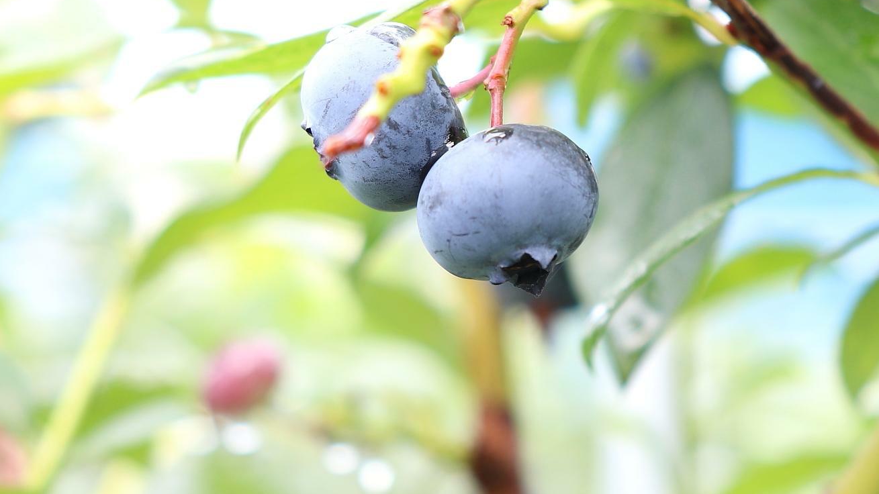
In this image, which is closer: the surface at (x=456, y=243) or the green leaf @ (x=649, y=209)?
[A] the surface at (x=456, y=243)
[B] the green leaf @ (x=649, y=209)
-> A
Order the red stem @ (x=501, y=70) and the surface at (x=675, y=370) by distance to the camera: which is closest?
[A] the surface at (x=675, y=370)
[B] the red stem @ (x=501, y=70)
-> B
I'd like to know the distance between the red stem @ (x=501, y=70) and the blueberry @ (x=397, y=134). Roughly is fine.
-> 0.01 m
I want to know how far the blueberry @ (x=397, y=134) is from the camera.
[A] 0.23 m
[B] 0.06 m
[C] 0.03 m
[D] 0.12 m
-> D
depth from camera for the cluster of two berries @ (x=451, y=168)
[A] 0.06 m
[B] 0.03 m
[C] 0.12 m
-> C
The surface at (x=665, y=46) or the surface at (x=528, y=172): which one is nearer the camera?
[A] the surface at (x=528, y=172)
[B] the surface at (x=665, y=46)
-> A
